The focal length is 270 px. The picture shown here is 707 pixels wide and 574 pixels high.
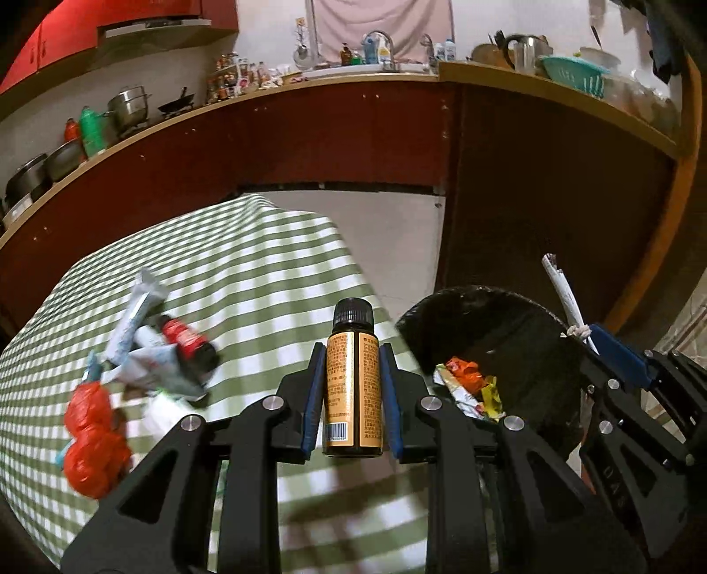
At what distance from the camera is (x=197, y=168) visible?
4.593ft

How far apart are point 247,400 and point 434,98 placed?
1595 millimetres

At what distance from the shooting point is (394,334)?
0.598 ft

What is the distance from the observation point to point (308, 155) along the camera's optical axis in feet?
5.313

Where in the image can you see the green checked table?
[248, 274]

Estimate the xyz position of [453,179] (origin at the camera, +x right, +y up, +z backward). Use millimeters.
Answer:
(196, 210, -485)

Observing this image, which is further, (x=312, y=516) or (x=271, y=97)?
(x=271, y=97)

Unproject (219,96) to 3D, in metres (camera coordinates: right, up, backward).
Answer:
(-1.071, 1.498, -1.580)

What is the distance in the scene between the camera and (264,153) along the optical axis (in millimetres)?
1663

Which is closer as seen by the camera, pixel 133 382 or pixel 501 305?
pixel 133 382

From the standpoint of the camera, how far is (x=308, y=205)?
166.0 centimetres

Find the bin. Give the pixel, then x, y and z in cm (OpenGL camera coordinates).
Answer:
[522, 327], at (20.7, -5.2, -28.9)

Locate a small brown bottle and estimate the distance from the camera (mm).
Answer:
[352,384], 99 mm

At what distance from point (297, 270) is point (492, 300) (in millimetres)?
231

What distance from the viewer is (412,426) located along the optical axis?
0.071 m

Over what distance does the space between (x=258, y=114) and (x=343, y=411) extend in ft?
6.236

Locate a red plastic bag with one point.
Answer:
(91, 437)

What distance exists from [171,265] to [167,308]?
0.084 meters

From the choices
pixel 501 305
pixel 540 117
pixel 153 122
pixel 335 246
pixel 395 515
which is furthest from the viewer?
pixel 153 122

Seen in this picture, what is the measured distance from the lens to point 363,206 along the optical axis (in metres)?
1.580

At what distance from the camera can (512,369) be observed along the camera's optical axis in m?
0.286

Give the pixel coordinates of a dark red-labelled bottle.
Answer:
(188, 342)
